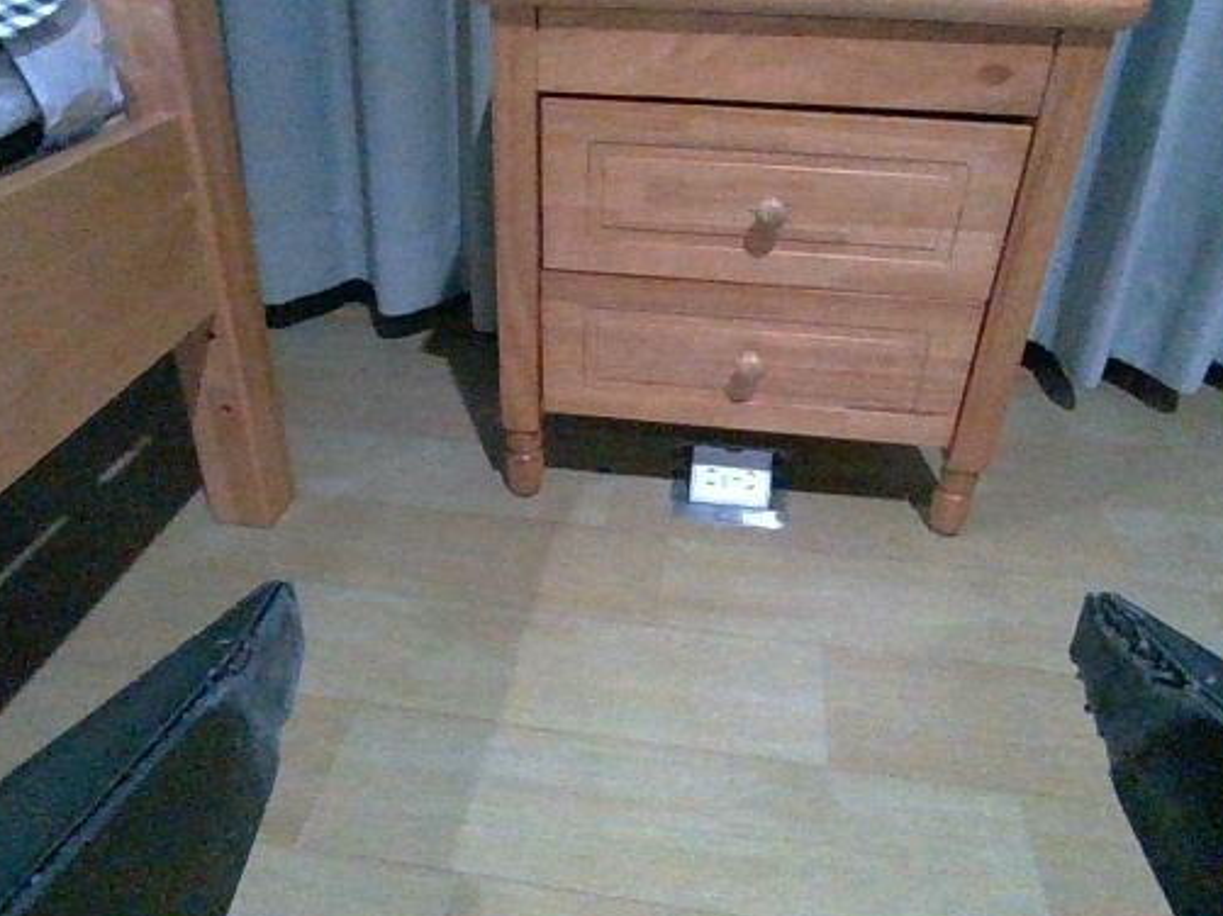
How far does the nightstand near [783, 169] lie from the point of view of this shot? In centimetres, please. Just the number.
76.9
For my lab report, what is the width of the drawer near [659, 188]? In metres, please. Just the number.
0.140
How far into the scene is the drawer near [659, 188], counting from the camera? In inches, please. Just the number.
31.4
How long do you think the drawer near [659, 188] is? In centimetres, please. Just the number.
37.0
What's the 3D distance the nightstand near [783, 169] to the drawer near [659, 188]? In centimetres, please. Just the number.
10.1
